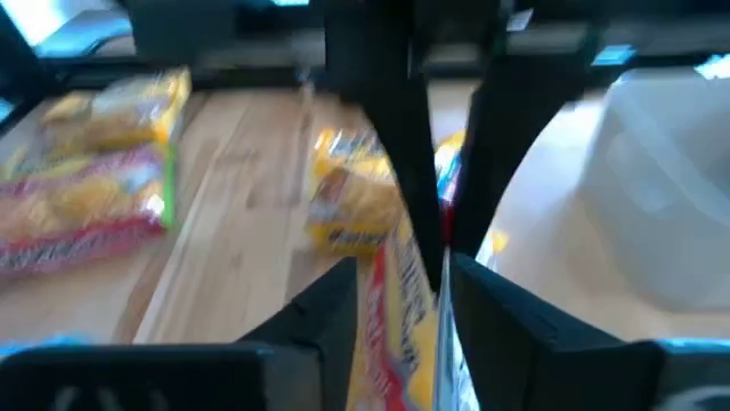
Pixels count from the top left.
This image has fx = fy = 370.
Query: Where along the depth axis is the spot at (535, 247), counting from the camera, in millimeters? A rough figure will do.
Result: 261
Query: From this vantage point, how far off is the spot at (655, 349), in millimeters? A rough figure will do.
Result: 37
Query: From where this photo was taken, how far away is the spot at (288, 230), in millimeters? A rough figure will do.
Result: 277
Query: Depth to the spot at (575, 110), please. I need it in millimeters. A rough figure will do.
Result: 375
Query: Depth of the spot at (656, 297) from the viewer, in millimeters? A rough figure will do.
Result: 232
